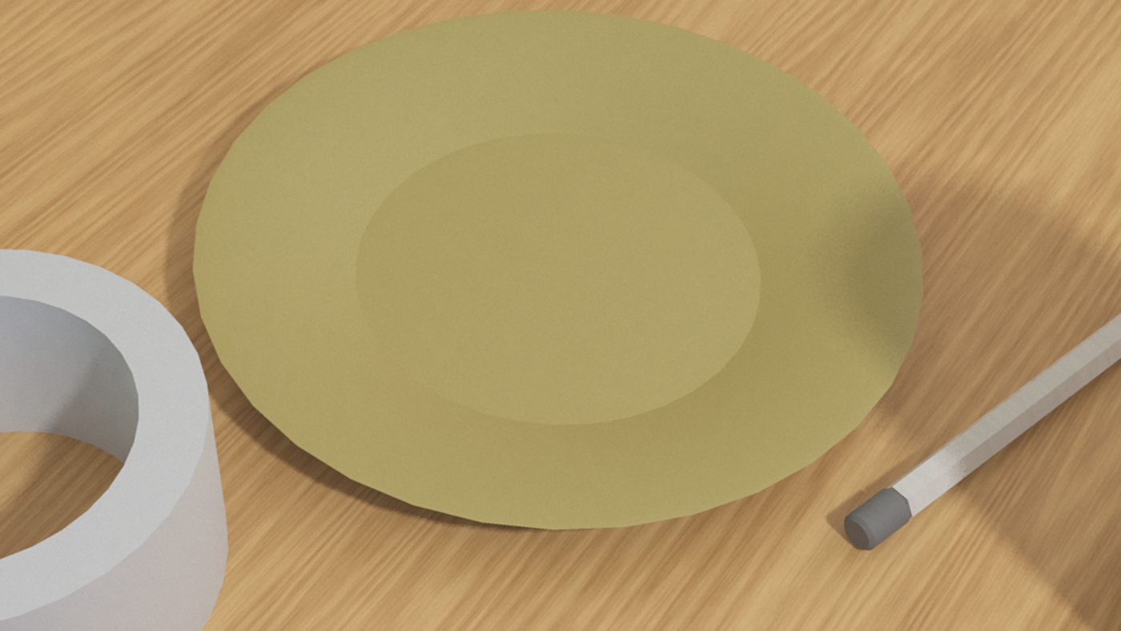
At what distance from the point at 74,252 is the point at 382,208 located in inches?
3.22

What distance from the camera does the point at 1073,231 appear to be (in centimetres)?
54.4

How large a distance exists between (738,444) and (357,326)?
4.05 inches

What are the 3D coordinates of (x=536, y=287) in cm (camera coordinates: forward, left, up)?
(51.7, 0.6, 0.7)

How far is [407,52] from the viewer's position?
563 millimetres

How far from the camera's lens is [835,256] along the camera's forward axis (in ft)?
1.70

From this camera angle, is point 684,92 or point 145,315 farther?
point 684,92

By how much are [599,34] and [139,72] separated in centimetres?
13.3

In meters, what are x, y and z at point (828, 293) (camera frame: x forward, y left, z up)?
(0.510, -0.069, 0.006)

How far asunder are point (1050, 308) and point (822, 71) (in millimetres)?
107

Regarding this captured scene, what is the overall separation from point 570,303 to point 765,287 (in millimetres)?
51

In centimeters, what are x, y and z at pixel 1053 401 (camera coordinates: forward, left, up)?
(49.3, -12.2, -2.1)

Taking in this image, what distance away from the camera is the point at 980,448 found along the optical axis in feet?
1.57

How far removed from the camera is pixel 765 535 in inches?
18.49

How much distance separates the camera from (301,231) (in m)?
0.52

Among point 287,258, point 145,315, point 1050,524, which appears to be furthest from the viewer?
point 287,258

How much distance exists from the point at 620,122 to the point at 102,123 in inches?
5.74

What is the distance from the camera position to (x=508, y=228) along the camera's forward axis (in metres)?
0.53

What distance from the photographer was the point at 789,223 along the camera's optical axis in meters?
0.53

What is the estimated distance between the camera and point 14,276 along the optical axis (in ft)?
1.48

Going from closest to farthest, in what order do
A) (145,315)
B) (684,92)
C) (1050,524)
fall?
(145,315), (1050,524), (684,92)
